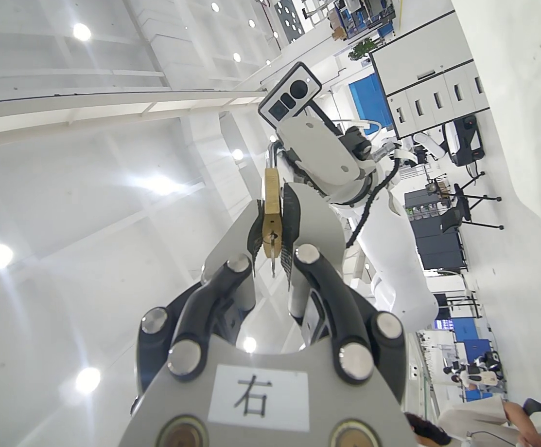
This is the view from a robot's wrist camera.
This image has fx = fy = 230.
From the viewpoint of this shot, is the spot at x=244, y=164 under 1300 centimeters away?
Yes

